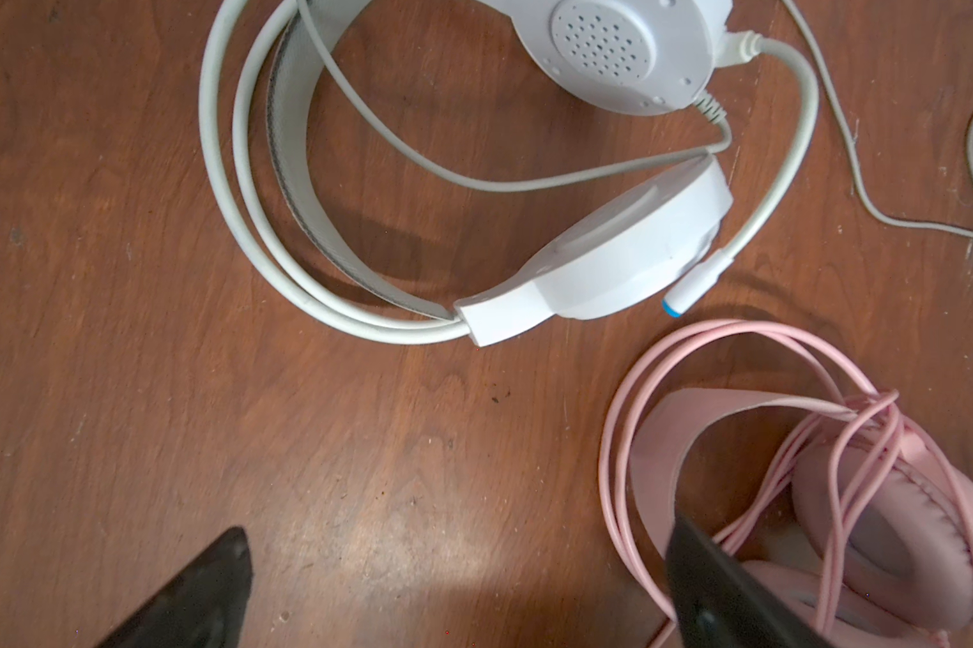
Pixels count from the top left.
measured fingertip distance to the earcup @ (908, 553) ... 296 millimetres
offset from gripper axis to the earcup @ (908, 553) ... 249 millimetres right, 135 millimetres down
